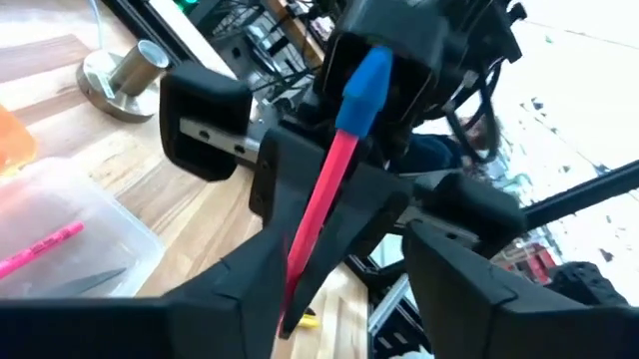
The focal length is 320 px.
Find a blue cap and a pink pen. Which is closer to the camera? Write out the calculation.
Blue cap: at (366, 86), depth ≈ 9.6 cm
Pink pen: at (56, 238), depth ≈ 26.8 cm
Depths: 9.6 < 26.8
Answer: blue cap
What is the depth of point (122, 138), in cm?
38.6
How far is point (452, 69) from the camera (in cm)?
14.2
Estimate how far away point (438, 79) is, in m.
0.142
